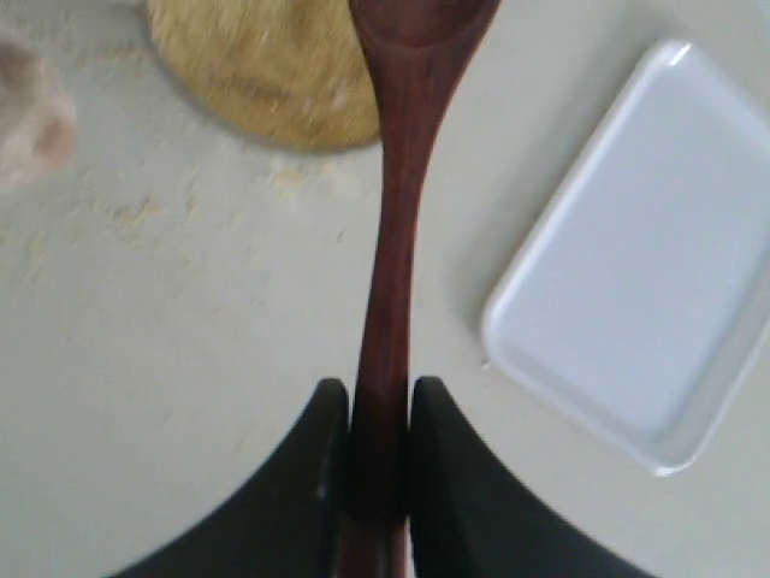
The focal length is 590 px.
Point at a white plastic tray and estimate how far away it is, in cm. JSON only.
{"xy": [629, 307], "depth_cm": 39.4}
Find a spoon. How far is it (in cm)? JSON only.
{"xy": [418, 42], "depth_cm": 12.1}
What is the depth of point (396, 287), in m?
0.11
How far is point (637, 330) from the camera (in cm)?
39.7
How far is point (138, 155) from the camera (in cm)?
29.2
